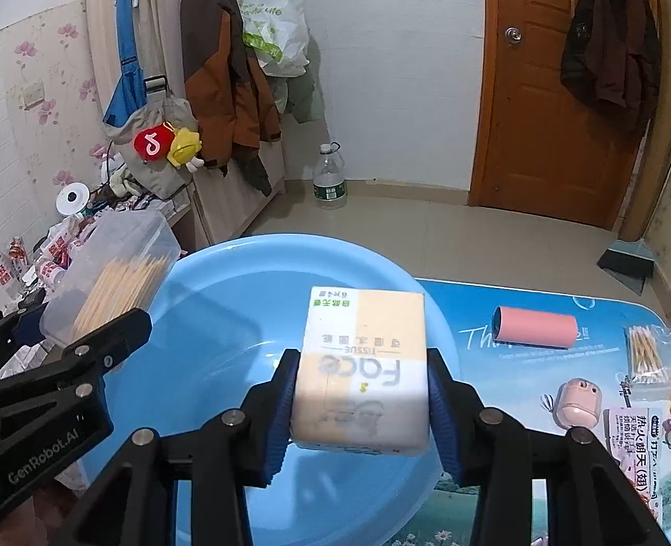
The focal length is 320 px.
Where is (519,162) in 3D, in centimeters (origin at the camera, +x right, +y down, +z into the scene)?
(86.9, -53.3, 125.3)

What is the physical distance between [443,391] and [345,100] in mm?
1507

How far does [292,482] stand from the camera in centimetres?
19.3

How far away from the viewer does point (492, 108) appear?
1143 millimetres

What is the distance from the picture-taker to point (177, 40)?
0.670 m

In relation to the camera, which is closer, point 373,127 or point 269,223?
point 373,127

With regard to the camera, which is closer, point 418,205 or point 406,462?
point 406,462

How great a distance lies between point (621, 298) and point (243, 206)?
1.685 m

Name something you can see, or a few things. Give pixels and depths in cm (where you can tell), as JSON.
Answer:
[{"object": "pink roller", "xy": [535, 327], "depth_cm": 25.0}, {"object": "printed packet", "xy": [639, 451]}, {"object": "blue picture mat", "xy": [516, 401], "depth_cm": 22.1}, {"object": "stick box", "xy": [112, 275], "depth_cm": 14.4}, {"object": "small pink gadget", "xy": [579, 402], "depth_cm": 18.2}]

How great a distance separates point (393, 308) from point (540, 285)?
120.6 cm

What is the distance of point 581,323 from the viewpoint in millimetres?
270

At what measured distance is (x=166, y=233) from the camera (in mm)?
155

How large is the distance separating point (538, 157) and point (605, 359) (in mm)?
1349

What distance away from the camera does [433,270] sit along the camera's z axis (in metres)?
1.177

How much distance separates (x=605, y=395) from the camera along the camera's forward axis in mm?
200

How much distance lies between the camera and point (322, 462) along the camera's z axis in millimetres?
203

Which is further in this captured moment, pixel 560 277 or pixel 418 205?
pixel 418 205

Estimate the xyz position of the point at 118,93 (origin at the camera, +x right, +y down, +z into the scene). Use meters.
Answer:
(-0.683, -0.543, 0.685)
